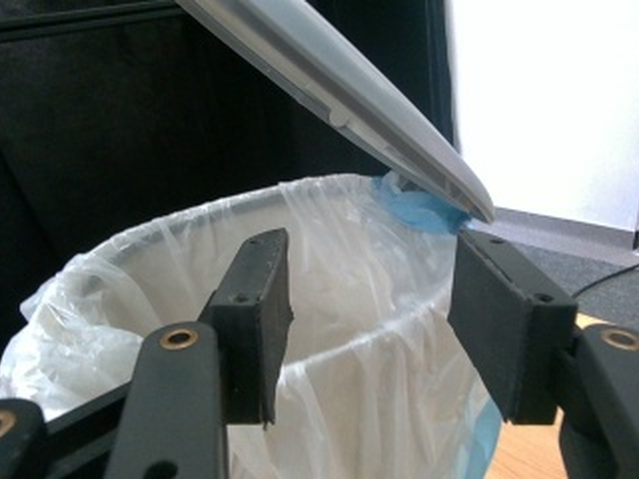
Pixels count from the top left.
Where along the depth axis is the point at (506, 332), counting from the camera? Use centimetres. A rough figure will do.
8 centimetres

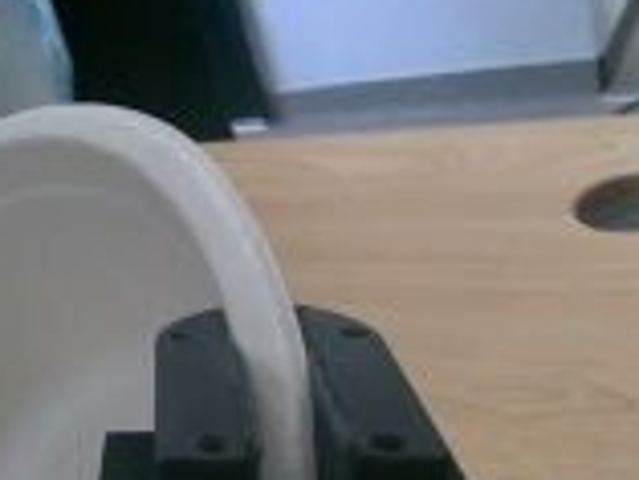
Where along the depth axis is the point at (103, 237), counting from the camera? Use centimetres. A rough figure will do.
18 centimetres

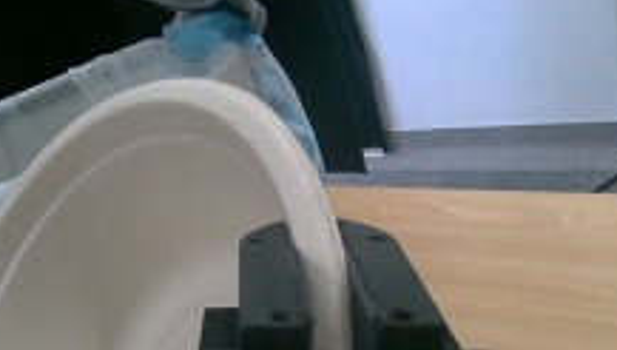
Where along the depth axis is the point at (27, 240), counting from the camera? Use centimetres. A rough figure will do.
19 centimetres

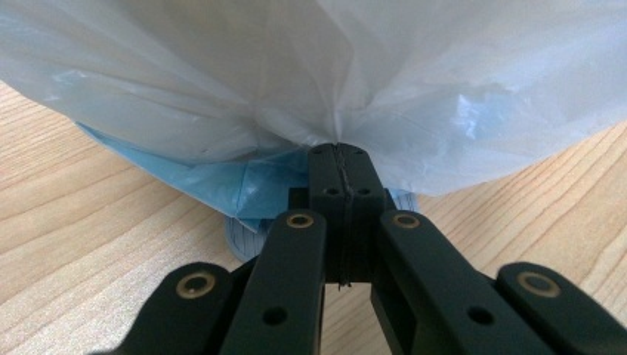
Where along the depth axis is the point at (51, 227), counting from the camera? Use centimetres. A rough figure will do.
11 centimetres

